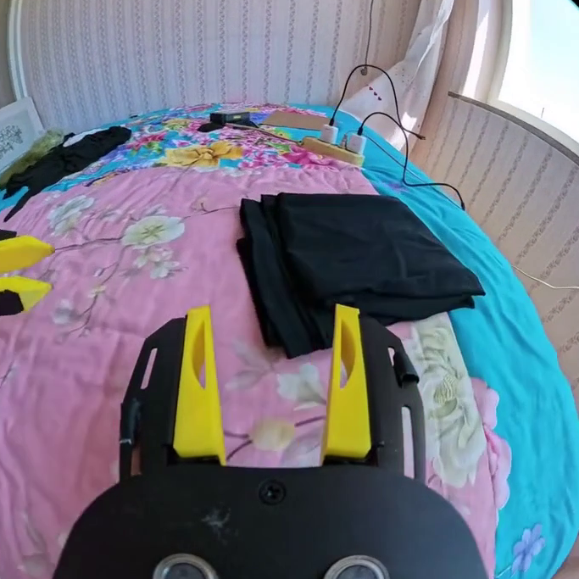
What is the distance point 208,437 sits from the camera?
5.7cm

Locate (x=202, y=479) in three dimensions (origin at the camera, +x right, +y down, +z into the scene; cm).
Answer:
(-2.0, 4.4, 4.2)

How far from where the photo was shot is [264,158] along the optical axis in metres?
0.497

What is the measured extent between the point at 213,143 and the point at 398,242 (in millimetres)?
535

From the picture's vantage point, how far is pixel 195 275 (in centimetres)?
24.2

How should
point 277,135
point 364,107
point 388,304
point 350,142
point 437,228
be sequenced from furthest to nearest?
1. point 364,107
2. point 277,135
3. point 350,142
4. point 437,228
5. point 388,304

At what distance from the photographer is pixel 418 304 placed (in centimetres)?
22.7

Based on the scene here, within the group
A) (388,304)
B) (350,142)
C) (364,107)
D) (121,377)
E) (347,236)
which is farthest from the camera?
(364,107)

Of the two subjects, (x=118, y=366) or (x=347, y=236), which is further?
(x=347, y=236)

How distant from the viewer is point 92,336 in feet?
0.590

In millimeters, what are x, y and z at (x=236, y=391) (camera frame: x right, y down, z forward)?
(-41, 78, 170)

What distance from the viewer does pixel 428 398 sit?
0.562 feet

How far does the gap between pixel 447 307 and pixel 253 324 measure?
21.0cm

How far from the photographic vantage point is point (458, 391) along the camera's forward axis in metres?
0.177

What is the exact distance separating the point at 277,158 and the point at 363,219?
32.0 cm

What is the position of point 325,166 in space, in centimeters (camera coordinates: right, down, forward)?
(8.0, -27.0, 48.4)

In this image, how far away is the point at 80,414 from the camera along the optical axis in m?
0.131

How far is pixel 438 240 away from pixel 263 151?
17.50 inches

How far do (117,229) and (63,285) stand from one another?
112mm

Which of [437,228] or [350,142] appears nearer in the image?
[437,228]

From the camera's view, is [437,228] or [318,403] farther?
[437,228]

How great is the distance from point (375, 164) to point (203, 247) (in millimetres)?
484

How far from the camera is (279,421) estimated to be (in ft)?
0.514
